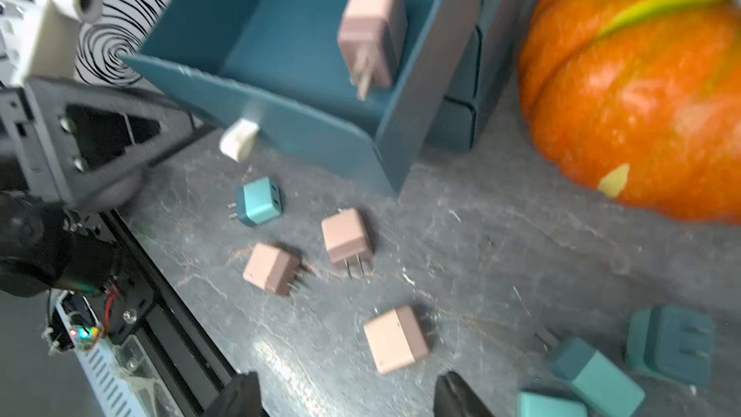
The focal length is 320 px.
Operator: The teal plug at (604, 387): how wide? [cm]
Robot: 3.0 centimeters
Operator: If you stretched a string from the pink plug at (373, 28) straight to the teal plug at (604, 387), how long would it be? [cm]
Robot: 25.0 centimeters
